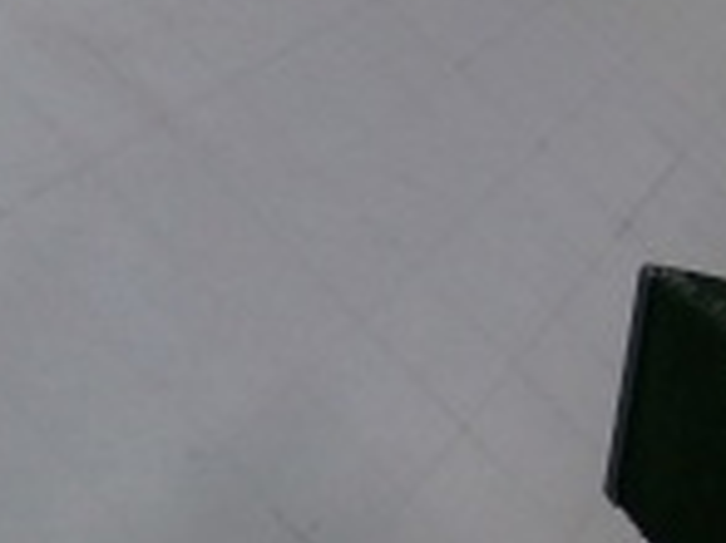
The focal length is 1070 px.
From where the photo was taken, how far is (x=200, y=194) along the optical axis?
179mm

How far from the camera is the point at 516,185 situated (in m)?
0.230

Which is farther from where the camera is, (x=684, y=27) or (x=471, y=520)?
(x=684, y=27)

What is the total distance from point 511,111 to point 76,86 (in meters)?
0.104

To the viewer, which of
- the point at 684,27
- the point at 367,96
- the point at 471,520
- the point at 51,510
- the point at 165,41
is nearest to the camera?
the point at 51,510

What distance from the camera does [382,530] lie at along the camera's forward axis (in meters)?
0.160

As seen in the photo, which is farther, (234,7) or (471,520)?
(234,7)

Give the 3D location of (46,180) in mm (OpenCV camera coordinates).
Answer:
(-49, -14, 162)

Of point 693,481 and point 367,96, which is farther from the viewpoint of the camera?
point 367,96

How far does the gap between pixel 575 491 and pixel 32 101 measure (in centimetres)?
11.0

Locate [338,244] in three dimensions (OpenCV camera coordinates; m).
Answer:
(-0.005, -0.005, 0.190)

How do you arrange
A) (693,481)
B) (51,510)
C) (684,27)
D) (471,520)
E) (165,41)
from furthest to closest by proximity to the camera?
(684,27), (165,41), (471,520), (51,510), (693,481)

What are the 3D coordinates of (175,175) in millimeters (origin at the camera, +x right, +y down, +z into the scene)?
(-32, -16, 178)

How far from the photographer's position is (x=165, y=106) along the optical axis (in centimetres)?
18.6

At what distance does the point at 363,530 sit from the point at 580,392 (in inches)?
2.38

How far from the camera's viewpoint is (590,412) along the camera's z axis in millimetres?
201

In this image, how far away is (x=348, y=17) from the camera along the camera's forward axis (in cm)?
23.3

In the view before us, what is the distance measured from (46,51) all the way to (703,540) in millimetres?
130

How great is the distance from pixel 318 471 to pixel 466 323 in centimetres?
4.9

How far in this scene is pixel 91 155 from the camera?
17.0 centimetres

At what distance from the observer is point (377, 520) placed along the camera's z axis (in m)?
0.161

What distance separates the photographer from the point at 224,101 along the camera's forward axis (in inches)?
7.72
